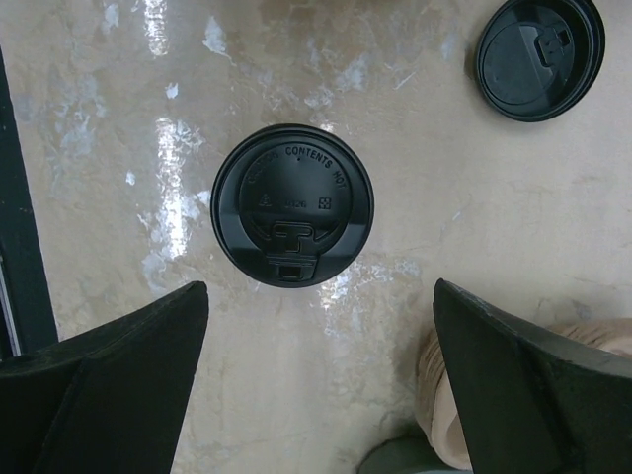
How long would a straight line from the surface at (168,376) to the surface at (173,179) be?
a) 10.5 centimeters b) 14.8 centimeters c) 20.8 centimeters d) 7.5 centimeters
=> c
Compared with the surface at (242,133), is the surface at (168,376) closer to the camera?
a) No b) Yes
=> b
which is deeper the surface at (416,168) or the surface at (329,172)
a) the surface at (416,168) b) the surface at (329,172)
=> a
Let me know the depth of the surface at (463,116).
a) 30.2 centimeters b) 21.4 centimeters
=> a
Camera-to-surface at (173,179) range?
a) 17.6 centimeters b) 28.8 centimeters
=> b
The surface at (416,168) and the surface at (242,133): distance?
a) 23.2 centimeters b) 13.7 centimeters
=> b
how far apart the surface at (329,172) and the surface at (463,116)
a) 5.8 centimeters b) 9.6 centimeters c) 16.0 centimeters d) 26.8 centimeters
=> c
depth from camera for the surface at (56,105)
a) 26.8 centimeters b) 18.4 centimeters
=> a
